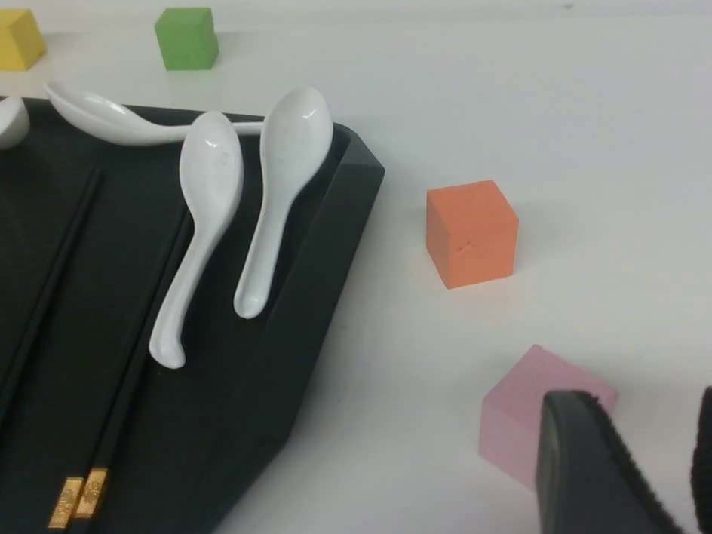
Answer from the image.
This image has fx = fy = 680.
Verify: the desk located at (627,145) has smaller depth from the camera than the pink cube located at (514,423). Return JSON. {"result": false}
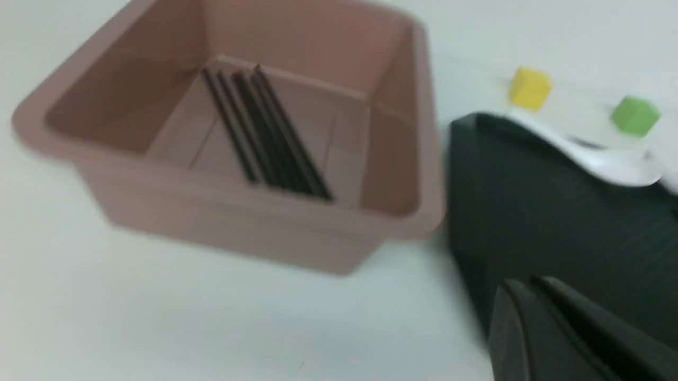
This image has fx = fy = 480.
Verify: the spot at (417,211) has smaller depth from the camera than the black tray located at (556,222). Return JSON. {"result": true}
